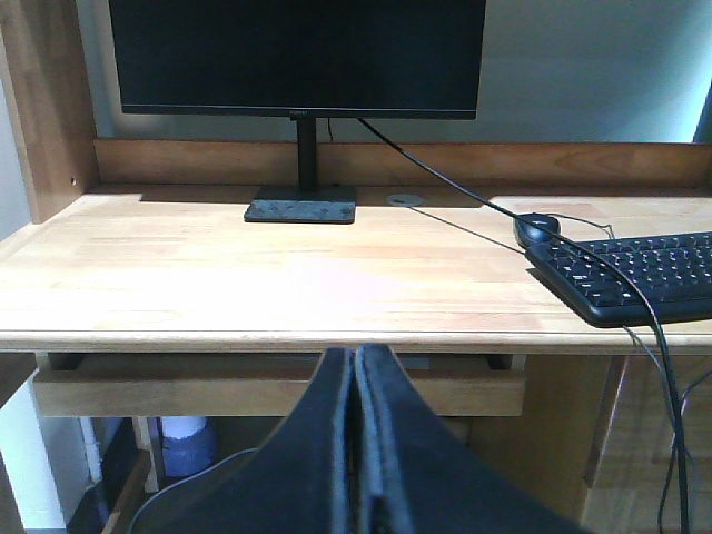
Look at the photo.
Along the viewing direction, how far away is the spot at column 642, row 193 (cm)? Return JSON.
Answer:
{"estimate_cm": 102.5}
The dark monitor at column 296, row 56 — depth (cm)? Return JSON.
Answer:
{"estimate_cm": 81.2}
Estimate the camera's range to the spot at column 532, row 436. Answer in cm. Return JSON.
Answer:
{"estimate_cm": 82.4}
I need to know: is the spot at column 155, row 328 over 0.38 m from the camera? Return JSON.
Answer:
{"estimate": true}
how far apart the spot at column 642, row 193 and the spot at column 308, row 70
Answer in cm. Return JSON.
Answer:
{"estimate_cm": 65.1}
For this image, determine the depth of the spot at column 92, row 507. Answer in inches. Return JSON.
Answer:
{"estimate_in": 44.1}
